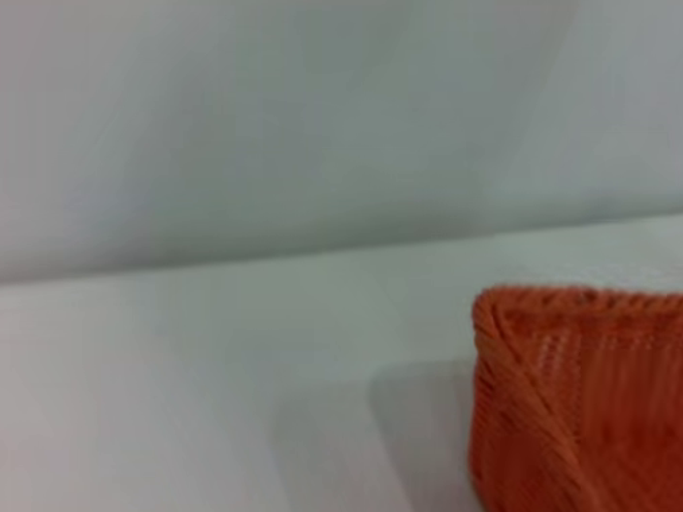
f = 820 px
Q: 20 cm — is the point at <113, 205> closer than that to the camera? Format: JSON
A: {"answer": false}
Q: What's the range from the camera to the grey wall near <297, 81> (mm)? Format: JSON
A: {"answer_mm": 439}
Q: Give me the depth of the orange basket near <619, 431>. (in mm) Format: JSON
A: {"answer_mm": 421}
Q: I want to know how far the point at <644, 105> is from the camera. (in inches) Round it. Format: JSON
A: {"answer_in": 22}
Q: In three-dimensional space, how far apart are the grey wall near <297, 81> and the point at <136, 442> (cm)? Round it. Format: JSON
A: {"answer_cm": 20}
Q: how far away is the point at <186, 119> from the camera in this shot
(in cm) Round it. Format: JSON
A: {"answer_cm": 43}
